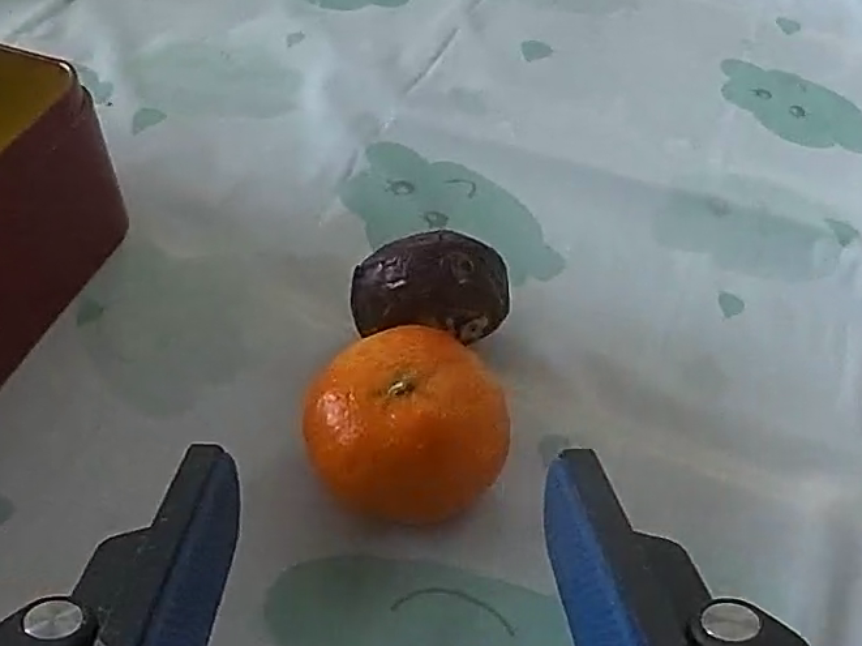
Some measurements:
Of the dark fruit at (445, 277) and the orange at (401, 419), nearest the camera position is the orange.
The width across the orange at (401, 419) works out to 3.9 centimeters.
